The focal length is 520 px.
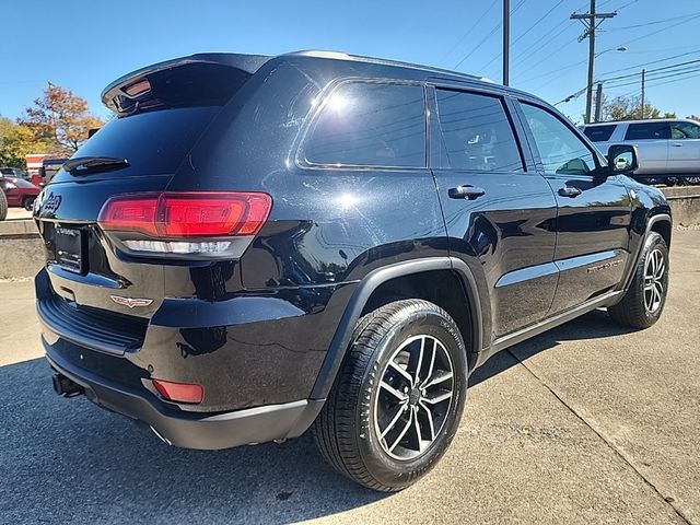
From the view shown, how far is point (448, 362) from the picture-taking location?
8.02 ft

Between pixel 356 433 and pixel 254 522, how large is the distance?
557 millimetres

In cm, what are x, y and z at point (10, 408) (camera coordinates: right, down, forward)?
(-207, 89, 316)

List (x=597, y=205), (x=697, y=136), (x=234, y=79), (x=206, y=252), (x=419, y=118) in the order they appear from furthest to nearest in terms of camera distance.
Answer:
1. (x=697, y=136)
2. (x=597, y=205)
3. (x=419, y=118)
4. (x=234, y=79)
5. (x=206, y=252)

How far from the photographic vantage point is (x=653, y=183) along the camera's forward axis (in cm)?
1526

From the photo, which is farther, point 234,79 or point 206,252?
point 234,79

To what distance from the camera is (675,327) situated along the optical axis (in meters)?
4.38

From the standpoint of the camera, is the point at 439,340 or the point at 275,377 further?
the point at 439,340

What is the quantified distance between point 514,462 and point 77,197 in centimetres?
227

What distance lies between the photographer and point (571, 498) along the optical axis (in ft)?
7.16

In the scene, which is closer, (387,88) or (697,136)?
(387,88)

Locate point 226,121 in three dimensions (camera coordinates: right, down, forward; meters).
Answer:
(-0.45, -0.51, 1.89)

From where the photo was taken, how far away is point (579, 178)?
3490 millimetres

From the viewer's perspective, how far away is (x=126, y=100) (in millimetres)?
2500

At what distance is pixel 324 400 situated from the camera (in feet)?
6.56

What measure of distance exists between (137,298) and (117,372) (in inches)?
12.2

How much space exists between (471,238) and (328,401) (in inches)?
41.1

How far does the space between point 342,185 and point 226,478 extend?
4.78 feet

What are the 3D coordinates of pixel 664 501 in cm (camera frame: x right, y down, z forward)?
(130, 99, 214)

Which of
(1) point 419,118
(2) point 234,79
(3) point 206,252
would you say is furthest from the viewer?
(1) point 419,118

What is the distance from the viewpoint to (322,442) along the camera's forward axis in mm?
2143

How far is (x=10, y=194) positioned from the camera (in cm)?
2077

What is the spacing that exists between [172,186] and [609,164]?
10.9 ft
